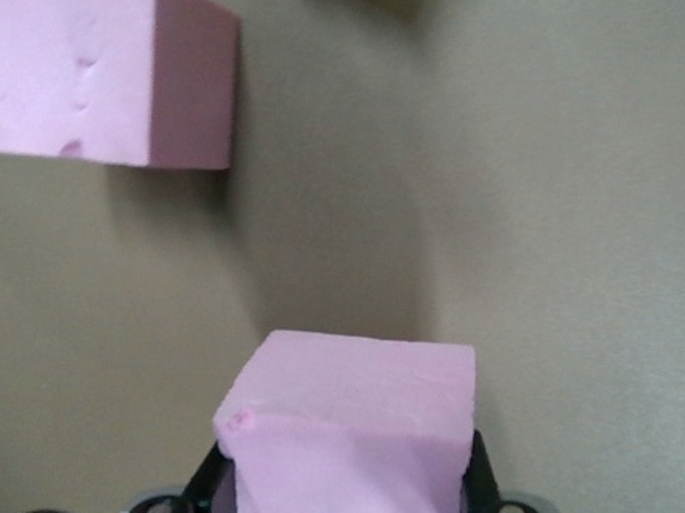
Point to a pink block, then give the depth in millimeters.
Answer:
(347,495), 133 millimeters

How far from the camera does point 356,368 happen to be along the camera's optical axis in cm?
16.0

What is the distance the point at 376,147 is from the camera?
0.777ft

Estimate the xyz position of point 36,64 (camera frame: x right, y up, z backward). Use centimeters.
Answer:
(-9.9, 6.3, -20.3)

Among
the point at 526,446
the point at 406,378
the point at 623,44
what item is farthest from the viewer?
the point at 526,446

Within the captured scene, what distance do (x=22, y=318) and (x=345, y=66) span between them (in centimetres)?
19.1

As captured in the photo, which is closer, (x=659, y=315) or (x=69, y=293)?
(x=659, y=315)

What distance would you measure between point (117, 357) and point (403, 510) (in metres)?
0.189

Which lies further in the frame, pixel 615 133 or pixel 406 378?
pixel 615 133

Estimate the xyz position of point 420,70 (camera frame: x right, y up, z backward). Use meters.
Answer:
(0.030, 0.071, -0.228)

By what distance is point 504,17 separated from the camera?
8.54 inches

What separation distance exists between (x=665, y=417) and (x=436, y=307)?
97 millimetres

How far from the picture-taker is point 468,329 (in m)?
0.238

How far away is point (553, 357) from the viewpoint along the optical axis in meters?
0.230

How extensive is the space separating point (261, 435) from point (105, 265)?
0.170 m

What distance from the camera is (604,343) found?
0.736ft

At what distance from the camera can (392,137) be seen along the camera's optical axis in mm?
235

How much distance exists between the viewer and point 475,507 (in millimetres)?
123
